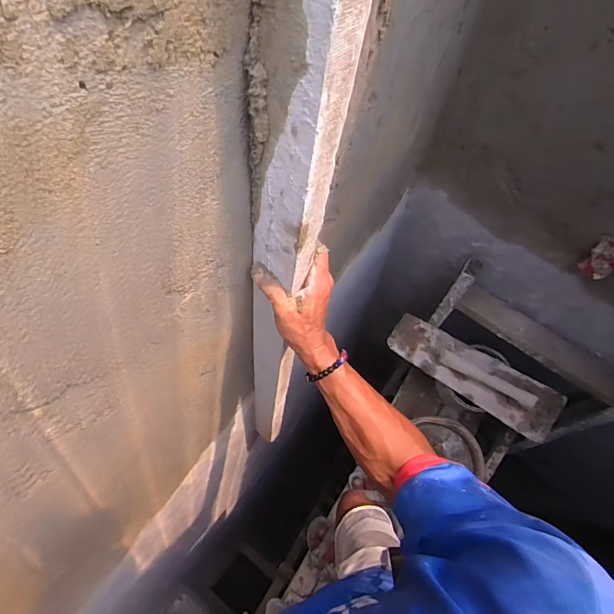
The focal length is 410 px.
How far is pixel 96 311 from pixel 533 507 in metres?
2.41

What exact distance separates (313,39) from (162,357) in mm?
315

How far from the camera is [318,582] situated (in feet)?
4.11

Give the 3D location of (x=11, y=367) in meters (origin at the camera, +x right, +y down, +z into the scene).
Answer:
(-0.182, 0.037, 0.251)

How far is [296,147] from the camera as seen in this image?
11.76 inches

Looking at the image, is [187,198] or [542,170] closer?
[187,198]

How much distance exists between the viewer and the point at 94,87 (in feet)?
0.64

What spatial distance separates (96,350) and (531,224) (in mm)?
840

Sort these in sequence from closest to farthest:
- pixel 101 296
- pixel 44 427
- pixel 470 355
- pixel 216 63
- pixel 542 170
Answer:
pixel 216 63 → pixel 101 296 → pixel 44 427 → pixel 542 170 → pixel 470 355

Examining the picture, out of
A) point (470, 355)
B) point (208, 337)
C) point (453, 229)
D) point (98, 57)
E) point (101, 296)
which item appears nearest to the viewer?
point (98, 57)

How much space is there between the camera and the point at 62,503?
0.42m

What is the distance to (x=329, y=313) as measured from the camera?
165.1cm

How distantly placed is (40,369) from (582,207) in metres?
0.83

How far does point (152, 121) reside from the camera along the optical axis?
234mm

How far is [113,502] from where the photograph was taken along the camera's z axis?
0.55 metres

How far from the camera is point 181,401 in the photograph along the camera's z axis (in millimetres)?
540

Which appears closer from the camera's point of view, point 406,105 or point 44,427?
point 44,427

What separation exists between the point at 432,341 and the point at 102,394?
99.6cm

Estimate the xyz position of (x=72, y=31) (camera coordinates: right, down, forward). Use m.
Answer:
(-0.099, -0.116, 0.172)

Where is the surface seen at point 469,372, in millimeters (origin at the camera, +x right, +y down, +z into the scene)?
(460, 185, 1153)

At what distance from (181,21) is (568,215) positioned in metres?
0.77

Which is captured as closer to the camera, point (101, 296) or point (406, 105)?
point (101, 296)

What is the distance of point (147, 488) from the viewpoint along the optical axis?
25.22 inches
